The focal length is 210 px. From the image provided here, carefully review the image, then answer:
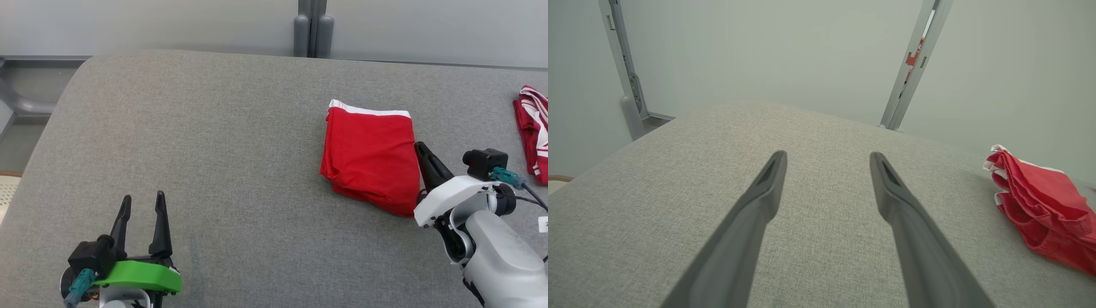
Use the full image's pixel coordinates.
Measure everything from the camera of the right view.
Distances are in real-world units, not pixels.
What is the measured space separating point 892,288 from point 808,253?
7.9cm

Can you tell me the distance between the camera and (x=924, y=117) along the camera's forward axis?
749 millimetres

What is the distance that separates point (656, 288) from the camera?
0.15m

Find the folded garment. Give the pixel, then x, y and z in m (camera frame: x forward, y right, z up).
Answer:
(1041,201), at (0.222, 0.246, -0.061)

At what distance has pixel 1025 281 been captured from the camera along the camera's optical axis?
0.647 ft

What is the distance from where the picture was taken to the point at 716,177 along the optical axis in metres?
0.25

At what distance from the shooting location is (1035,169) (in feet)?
0.90

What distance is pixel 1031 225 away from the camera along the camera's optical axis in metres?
0.22

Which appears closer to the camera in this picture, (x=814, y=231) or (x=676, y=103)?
(x=814, y=231)

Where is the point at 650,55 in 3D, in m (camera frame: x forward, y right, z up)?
(0.746, -0.637, 0.341)

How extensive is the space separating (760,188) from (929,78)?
74.6cm

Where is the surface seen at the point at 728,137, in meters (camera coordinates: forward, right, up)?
(0.321, -0.144, 0.016)

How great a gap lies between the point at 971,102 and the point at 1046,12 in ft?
1.00

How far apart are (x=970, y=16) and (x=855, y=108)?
42.3 cm

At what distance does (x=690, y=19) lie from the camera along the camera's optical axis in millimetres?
667

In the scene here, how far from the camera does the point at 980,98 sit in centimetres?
68.5

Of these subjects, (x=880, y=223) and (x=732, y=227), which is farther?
(x=880, y=223)
